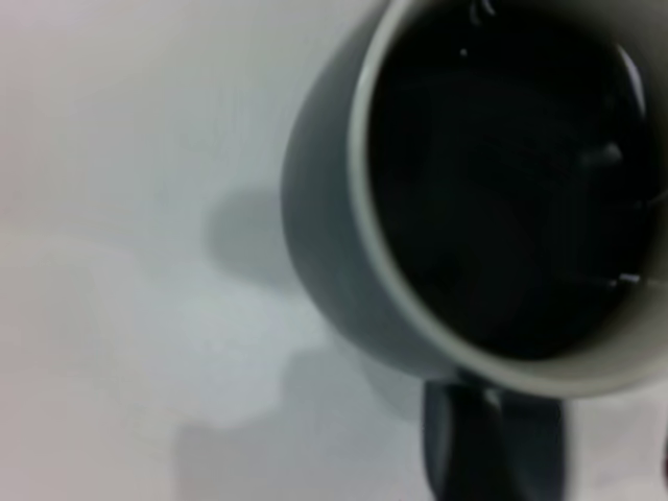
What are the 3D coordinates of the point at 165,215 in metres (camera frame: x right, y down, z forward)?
(-0.047, -0.012, 0.183)

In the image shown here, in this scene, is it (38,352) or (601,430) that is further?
(601,430)

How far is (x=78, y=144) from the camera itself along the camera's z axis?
18.2cm

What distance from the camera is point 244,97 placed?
0.621 feet

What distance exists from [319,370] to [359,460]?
0.031 metres

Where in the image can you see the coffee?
(501, 177)

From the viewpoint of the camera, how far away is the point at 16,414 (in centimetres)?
17.6

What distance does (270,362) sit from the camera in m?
0.188

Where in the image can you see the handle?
(497, 449)

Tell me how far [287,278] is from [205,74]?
0.213 ft

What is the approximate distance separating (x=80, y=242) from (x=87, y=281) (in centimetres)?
1.1

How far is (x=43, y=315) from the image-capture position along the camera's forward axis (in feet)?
0.582

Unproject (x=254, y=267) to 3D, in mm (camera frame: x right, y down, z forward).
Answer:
(-22, 3, 187)

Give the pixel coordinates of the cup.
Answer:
(334, 240)

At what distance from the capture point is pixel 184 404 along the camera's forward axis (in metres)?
0.184

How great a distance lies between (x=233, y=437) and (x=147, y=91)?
0.104 m

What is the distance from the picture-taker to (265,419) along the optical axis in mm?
188

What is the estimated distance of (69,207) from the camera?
0.181 meters
